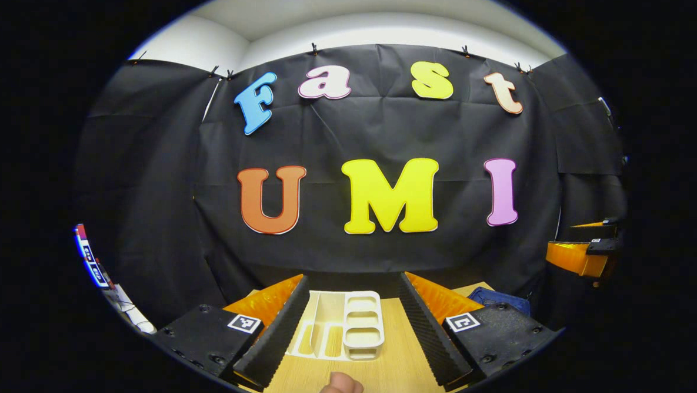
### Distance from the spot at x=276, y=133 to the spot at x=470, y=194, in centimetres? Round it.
76 centimetres.

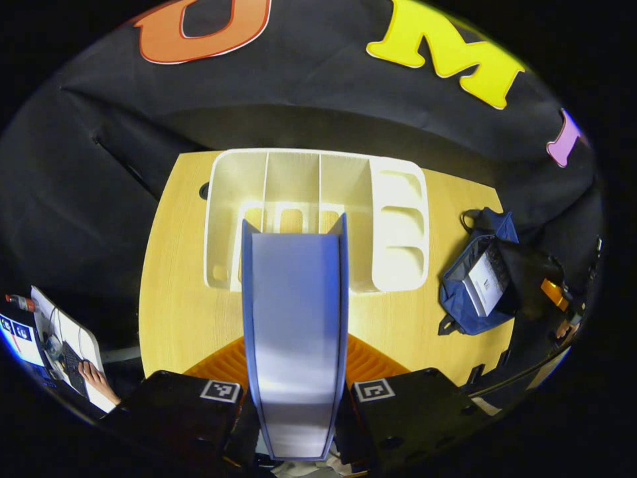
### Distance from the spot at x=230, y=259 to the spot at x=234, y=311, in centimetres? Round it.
12 centimetres.

